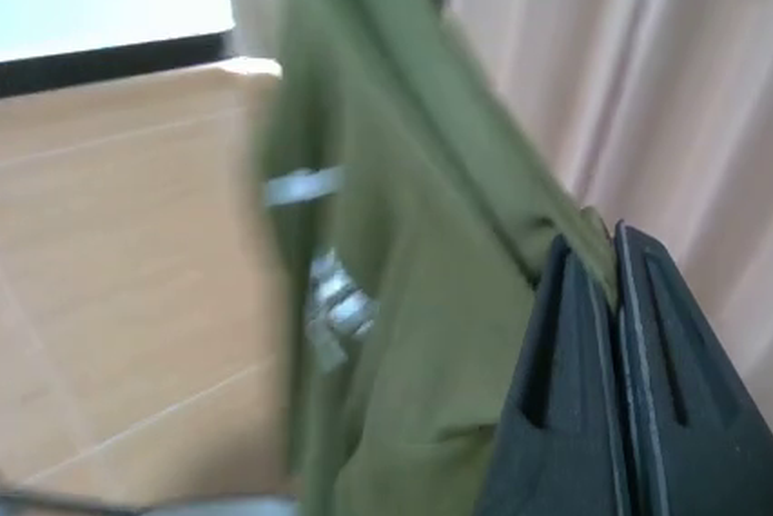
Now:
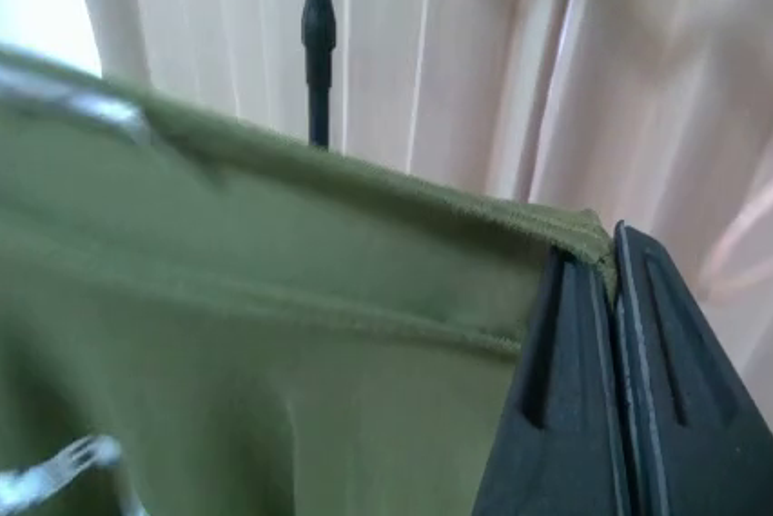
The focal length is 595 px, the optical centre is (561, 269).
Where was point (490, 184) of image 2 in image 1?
[583, 90]
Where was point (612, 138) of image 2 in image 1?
[708, 49]
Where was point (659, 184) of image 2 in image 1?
[750, 97]
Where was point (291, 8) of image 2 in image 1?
out of view
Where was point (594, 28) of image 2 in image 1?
out of view
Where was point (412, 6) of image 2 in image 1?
out of view
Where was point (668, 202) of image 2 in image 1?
[757, 116]
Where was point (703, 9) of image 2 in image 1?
out of view
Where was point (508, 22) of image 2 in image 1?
out of view
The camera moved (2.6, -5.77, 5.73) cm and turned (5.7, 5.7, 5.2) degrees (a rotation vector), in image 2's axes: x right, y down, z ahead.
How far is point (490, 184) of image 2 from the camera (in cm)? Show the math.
Match in image 1: (583, 90)
Lens distortion: small
Without the rotation = (583, 90) rotated by (-5.7, -5.7, -5.2) degrees = (511, 154)
Parallax in y = 154 - 184 = -30 px
Pixels from centre = 154 - 269 = -115 px
Depth = (focal length × move down - pixels from centre × move ahead) / parallax = (595 × (-5.77) - (-115) × 5.73) / (-30) = (-3433.15 - (-658.95)) / (-30) = -2774.2 / (-30) = 92.5 cm
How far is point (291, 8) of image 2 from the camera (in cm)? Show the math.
Match in image 1: out of view, so can't triangulate
Estimated depth ≈ 90.8 cm
